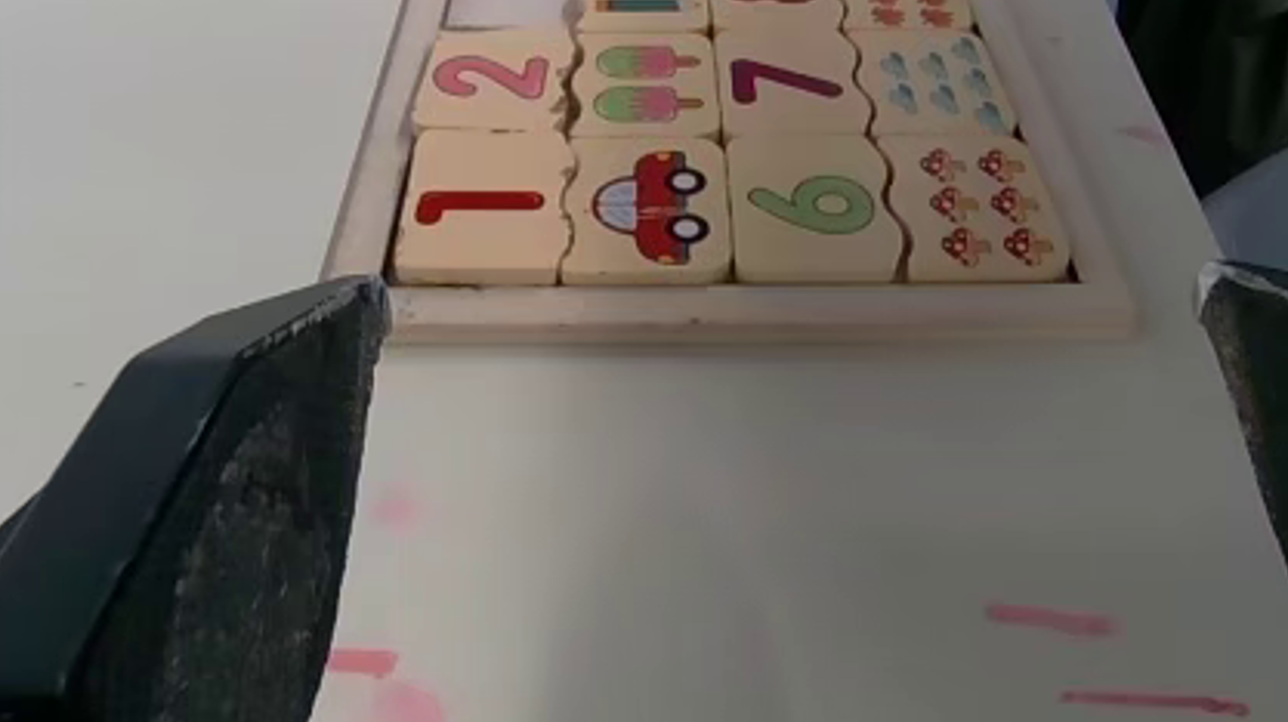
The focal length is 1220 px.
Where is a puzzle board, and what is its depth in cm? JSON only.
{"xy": [739, 91], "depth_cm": 24.3}
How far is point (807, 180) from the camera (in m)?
0.22
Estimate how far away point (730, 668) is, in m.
0.15
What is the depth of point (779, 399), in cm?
18.7
